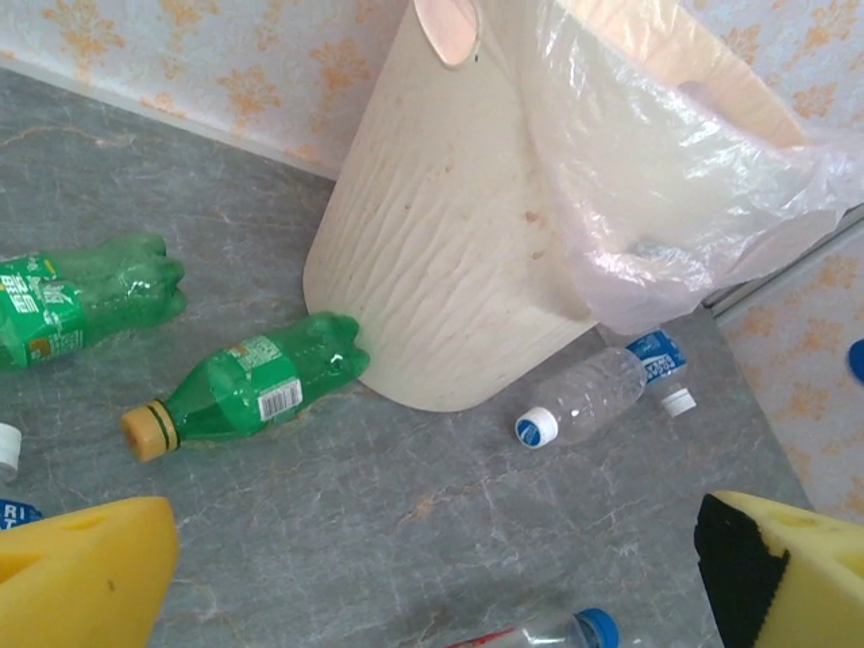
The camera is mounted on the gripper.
Q1. Exercise: find the lateral displacement from the fingertips to the green bottle at column 250, row 389. Tell me briefly.
A1. 10.9 centimeters left, roughly.

Q2. Does the extended centerline of the gripper come within 4.3 centimeters of the bin at column 446, row 243? Return a boolean.
A2. True

